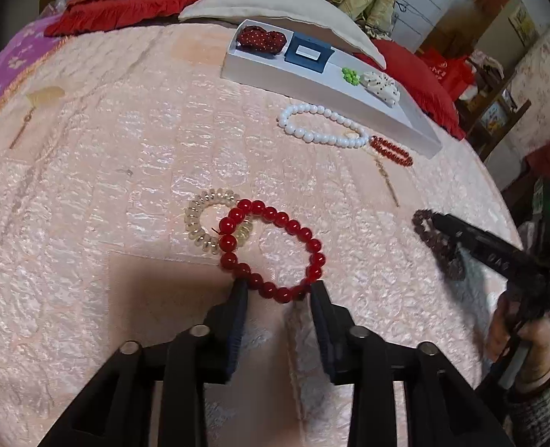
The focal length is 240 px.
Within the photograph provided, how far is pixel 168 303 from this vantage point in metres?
0.11

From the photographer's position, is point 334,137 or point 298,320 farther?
point 334,137

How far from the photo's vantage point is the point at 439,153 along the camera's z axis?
356 mm

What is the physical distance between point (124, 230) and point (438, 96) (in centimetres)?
70.8

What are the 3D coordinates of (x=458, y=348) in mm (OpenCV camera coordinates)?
(185, 123, 159)

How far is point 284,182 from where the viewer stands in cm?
17.6

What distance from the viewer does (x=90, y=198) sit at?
0.384ft

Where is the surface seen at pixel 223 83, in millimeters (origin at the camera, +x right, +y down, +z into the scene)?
(-55, -151, 218)

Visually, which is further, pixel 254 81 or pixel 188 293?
pixel 254 81

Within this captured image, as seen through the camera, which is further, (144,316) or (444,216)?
(444,216)

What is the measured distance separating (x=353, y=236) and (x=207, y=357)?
0.14 m

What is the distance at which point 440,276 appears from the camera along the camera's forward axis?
0.633 ft

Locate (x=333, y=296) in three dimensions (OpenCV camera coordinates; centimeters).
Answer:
(3.8, 4.7, 14.4)

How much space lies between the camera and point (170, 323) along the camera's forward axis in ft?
0.34

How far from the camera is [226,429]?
84 millimetres

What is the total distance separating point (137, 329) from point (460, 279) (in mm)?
300

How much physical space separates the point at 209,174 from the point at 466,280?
0.976 ft

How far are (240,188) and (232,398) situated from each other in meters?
0.13

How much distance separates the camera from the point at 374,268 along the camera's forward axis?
167 mm

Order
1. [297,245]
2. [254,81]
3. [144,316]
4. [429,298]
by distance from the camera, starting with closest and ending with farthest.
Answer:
[144,316], [297,245], [429,298], [254,81]

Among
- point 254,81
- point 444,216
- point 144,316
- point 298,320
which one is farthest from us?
point 254,81

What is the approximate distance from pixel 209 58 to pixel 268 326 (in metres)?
0.30

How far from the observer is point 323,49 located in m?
0.29
